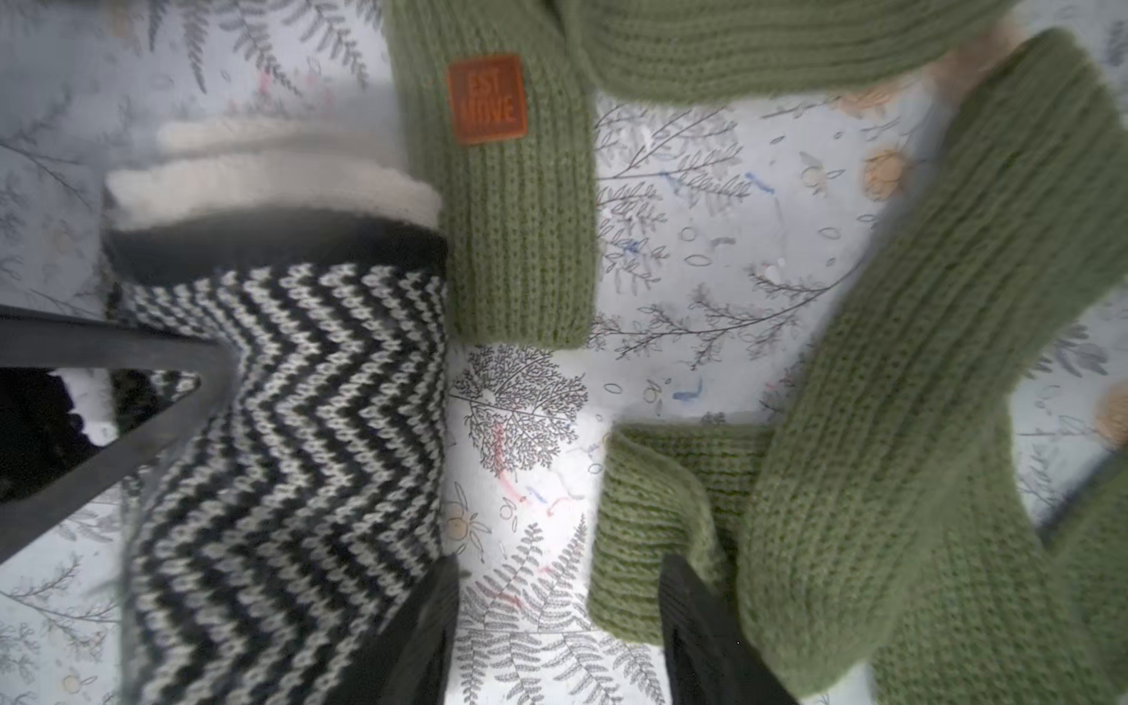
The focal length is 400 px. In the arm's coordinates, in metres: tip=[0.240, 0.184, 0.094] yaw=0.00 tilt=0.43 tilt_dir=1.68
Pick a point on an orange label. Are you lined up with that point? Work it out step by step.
Orange label: pixel (483, 81)
Going straight down, the gripper lands at: (570, 464)
Gap right in the picture ≈ -0.037 m
Gap up in the picture ≈ 0.153 m
Picture right, in the arm's axes = (cos(yaw), sin(yaw)) = (cos(0.00), sin(0.00)) = (1.000, 0.000)
Picture up, in the arm's axes = (-sin(yaw), cos(yaw)) = (0.000, 1.000)
Move = gap right * picture right + gap up * picture up = -0.037 * (1.000, 0.000) + 0.153 * (0.000, 1.000) = (-0.037, 0.153) m
Goal = tip + move = (0.240, 0.184) + (-0.037, 0.153) = (0.203, 0.337) m
Length of the move = sqrt((-0.037)^2 + 0.153^2) = 0.157 m
Lined up (within 0.02 m)? 0.157 >= 0.02, so no
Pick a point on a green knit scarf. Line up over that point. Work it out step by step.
Green knit scarf: pixel (808, 515)
Going straight down, the gripper lands at: (570, 464)
Gap right in the picture ≈ 0.091 m
Gap up in the picture ≈ -0.008 m
Picture right, in the arm's axes = (cos(yaw), sin(yaw)) = (cos(0.00), sin(0.00)) = (1.000, 0.000)
Picture up, in the arm's axes = (-sin(yaw), cos(yaw)) = (0.000, 1.000)
Move = gap right * picture right + gap up * picture up = 0.091 * (1.000, 0.000) + (-0.008) * (0.000, 1.000) = (0.091, -0.008) m
Goal = tip + move = (0.240, 0.184) + (0.091, -0.008) = (0.331, 0.176) m
Length of the move = sqrt(0.091^2 + (-0.008)^2) = 0.091 m
Lined up before moving (within 0.02 m)? 0.091 >= 0.02, so no
